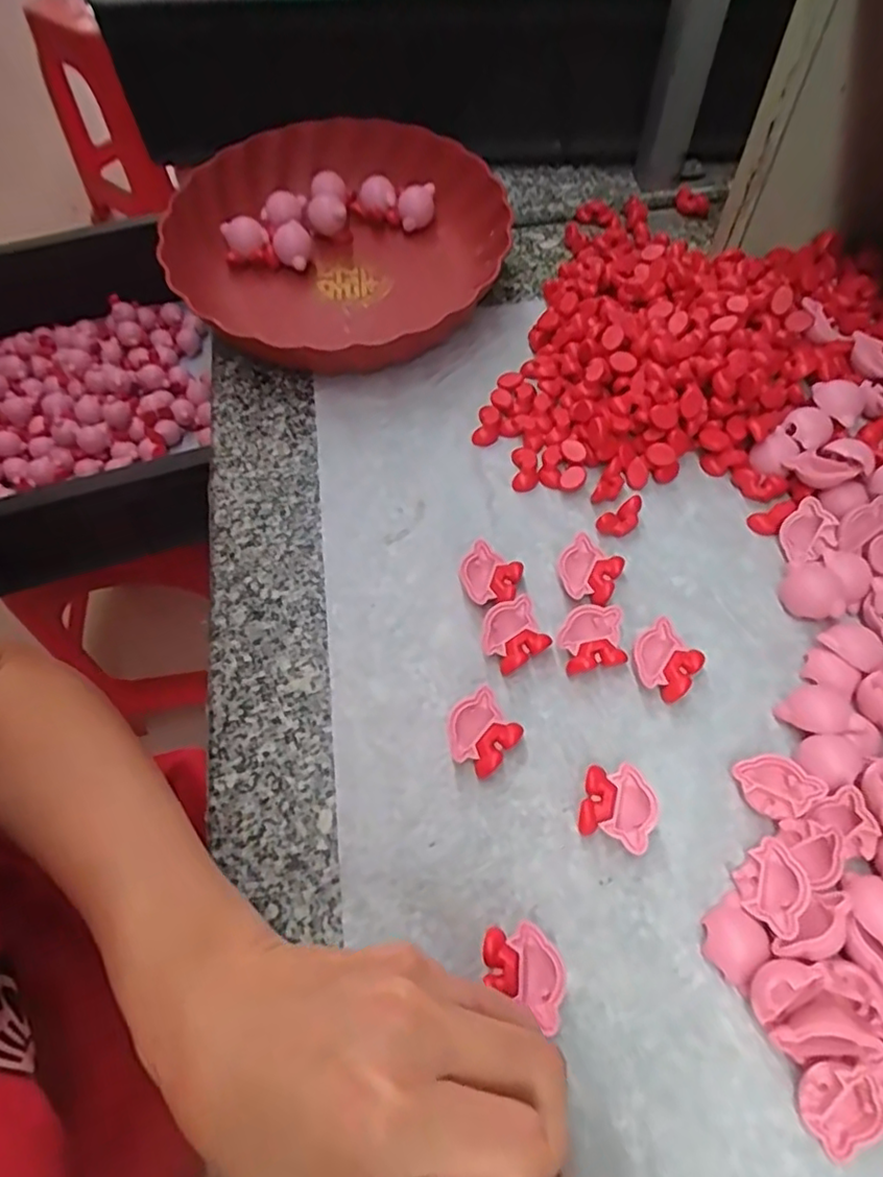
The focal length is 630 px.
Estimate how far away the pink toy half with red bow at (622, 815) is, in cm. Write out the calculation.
Edges: (630, 764), (630, 853)
Real size ≈ 4.1 cm
Size in the image = 853 − 764 = 89 px
Depth = focal length × real size / size in the image = 630 × 4.1 / 89 = 29.0 cm
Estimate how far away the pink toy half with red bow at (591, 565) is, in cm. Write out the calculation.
Edges: (559, 556), (614, 589)
Real size ≈ 3.6 cm
Size in the image = √((614 − 559)² + (589 − 556)²) = 64 px
Depth = focal length × real size / size in the image = 630 × 3.6 / 64 = 35.4 cm
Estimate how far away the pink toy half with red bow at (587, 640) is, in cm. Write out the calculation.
Edges: (586, 604), (586, 672)
Real size ≈ 3.6 cm
Size in the image = 672 − 604 = 68 px
Depth = focal length × real size / size in the image = 630 × 3.6 / 68 = 33.4 cm
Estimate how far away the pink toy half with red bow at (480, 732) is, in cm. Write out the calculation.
Edges: (454, 706), (502, 762)
Real size ≈ 3.6 cm
Size in the image = √((502 − 454)² + (762 − 706)²) = 74 px
Depth = focal length × real size / size in the image = 630 × 3.6 / 74 = 30.6 cm
